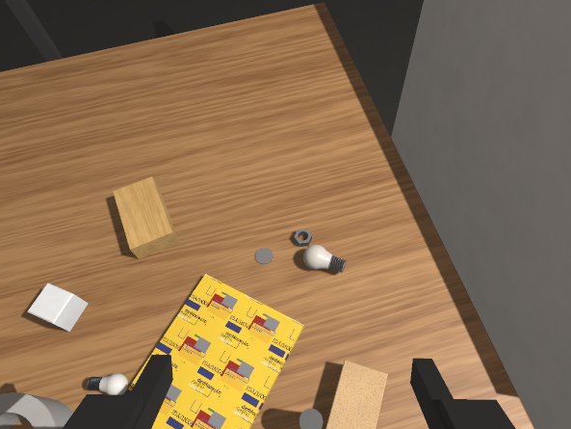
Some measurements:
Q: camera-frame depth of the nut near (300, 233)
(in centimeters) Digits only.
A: 52
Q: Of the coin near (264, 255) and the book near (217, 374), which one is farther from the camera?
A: coin
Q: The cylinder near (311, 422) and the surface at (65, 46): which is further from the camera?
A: surface at (65, 46)
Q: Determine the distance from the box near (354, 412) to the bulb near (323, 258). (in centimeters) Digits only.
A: 16
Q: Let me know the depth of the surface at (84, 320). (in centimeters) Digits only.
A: 48
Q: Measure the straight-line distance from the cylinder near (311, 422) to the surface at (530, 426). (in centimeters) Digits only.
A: 22
